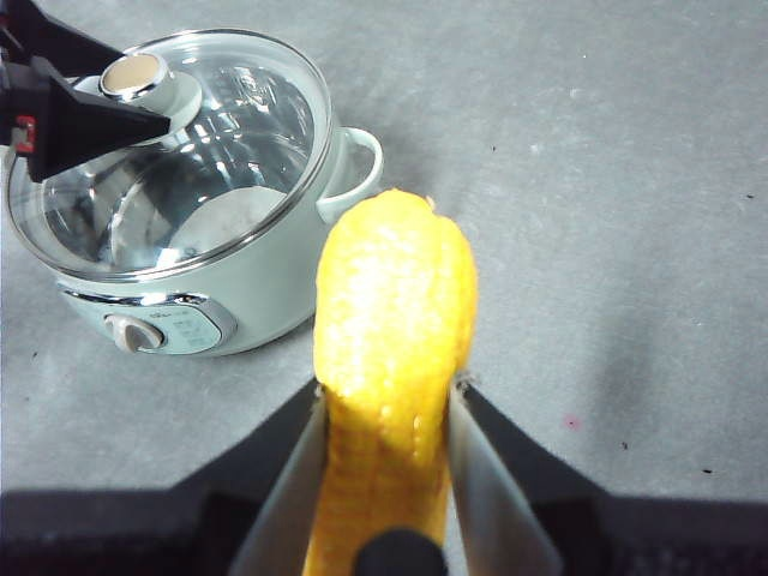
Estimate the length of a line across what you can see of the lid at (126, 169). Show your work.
Actual size ~ 23.2 cm
Endpoints: (11, 211), (329, 98)
Size in the image = sqrt((329 - 11)**2 + (211 - 98)**2) = 337 px
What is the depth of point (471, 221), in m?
0.48
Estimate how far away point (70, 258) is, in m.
0.35
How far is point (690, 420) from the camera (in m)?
0.37
